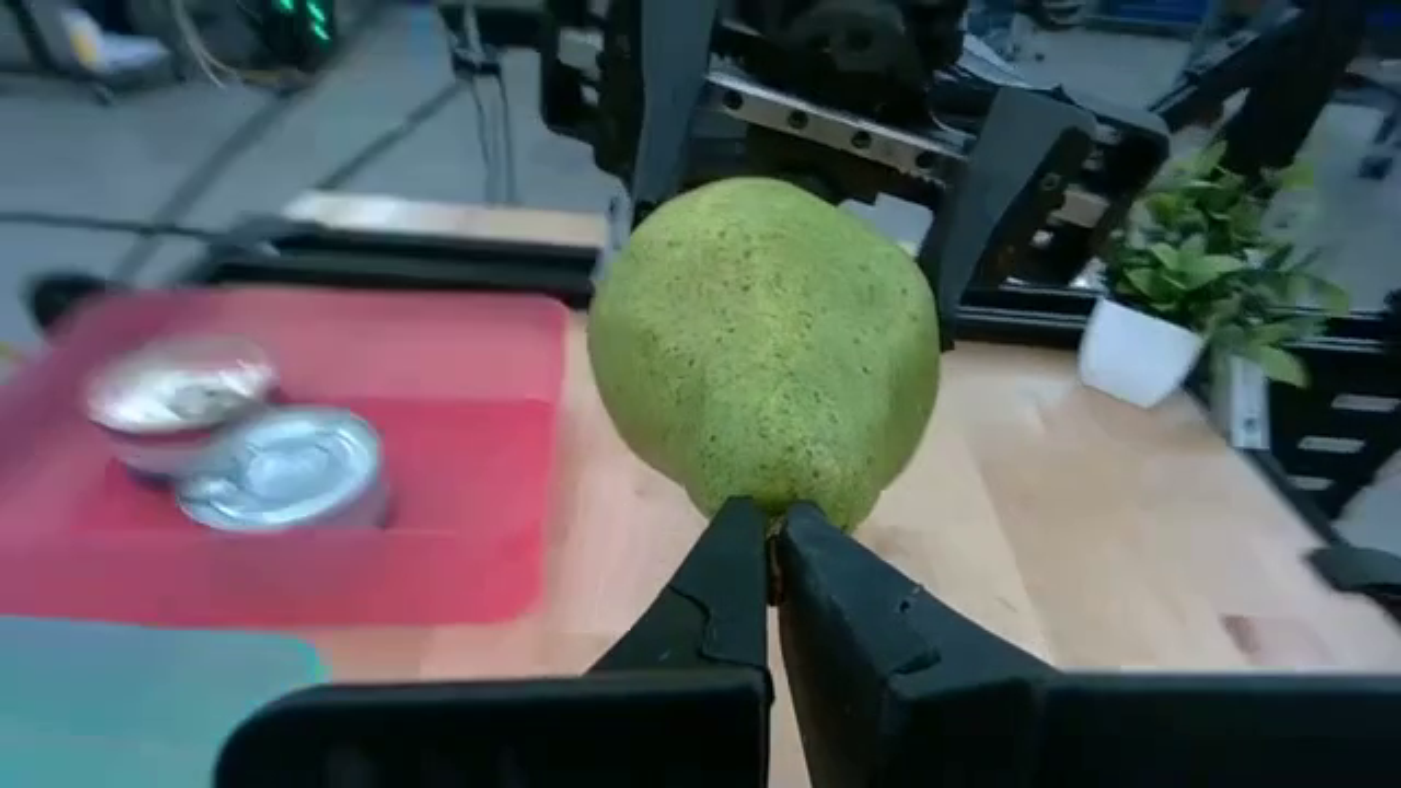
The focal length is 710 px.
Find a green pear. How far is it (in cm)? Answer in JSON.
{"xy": [767, 318], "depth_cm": 12.6}
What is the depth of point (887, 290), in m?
0.138
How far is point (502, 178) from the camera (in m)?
1.064
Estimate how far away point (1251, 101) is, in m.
0.440
